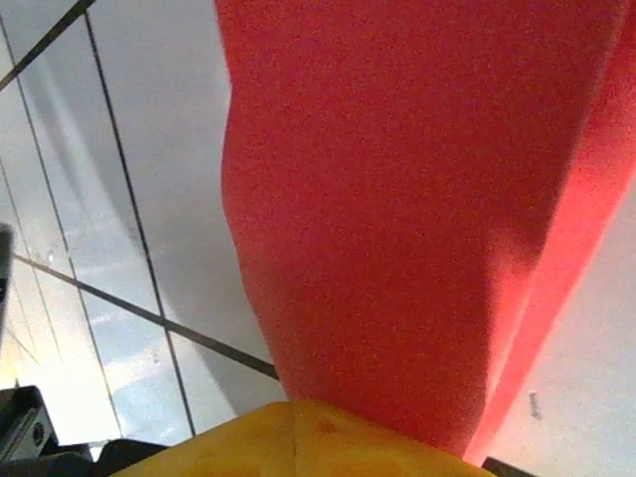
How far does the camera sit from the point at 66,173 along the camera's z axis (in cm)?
20.4

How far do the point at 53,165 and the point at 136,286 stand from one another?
3.10 inches

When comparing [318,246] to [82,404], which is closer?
[318,246]

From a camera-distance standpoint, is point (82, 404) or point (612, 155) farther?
point (82, 404)

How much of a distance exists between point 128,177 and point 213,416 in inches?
3.10

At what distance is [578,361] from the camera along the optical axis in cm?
6.6

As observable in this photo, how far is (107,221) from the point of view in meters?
0.183

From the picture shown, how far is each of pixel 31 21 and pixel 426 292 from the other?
0.188 meters

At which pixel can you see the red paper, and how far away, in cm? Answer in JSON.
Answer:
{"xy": [427, 152], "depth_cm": 6.6}

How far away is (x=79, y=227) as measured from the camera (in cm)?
21.3

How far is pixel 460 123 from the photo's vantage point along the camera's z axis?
6.2cm

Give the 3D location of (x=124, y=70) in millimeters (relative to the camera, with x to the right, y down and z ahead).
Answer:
(-52, -45, 137)

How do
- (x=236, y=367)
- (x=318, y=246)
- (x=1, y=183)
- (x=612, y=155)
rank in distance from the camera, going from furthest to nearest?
1. (x=1, y=183)
2. (x=236, y=367)
3. (x=318, y=246)
4. (x=612, y=155)

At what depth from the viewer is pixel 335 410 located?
3.34 inches

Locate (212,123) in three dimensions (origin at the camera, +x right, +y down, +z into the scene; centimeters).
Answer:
(-2.3, -2.5, 11.2)

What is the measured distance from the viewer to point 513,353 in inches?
2.79

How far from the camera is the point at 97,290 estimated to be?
21.9cm

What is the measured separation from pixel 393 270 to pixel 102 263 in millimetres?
161
